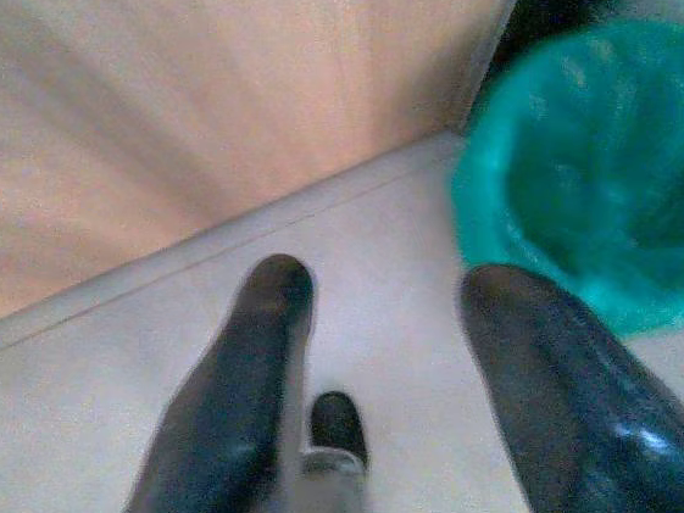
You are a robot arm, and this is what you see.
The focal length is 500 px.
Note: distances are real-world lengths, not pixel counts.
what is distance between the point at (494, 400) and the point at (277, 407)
4.8 cm
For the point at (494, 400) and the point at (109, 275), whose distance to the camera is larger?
the point at (109, 275)
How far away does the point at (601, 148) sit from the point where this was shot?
50.3 cm
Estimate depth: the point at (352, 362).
64.5 cm
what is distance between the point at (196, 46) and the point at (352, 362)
44.1 cm
